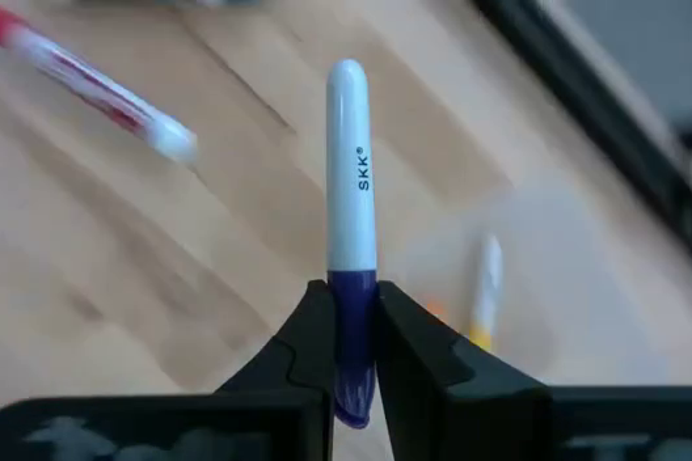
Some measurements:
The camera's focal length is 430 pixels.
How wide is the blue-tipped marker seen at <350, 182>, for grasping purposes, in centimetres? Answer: To fit around the blue-tipped marker seen at <350, 182>, the fingers should spread 1.1 cm.
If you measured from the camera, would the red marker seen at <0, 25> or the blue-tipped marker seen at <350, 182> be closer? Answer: Of the red marker seen at <0, 25> and the blue-tipped marker seen at <350, 182>, the shallower in depth is the blue-tipped marker.
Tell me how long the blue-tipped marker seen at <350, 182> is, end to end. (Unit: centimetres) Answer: At its longest, the blue-tipped marker seen at <350, 182> measures roughly 8.7 cm.
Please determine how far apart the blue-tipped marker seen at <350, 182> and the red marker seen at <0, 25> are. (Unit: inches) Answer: The 3D distance between the blue-tipped marker seen at <350, 182> and the red marker seen at <0, 25> comes to 8.5 in.
